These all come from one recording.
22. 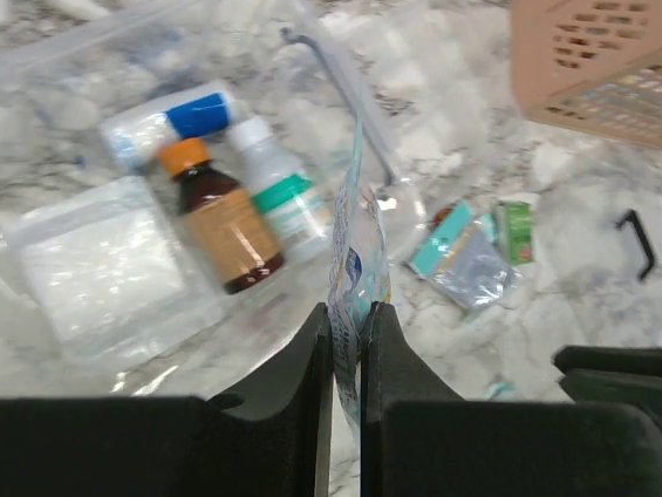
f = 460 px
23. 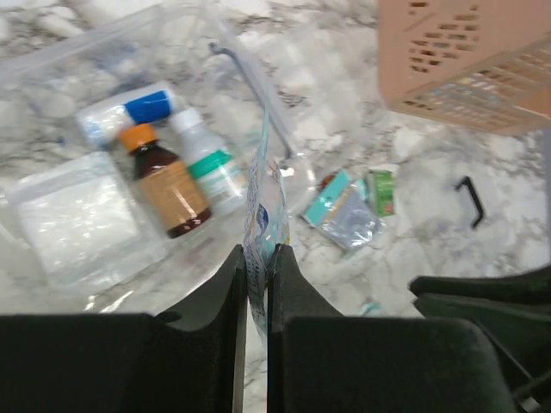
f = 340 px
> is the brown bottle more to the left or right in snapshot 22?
left
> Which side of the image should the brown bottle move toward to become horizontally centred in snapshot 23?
right
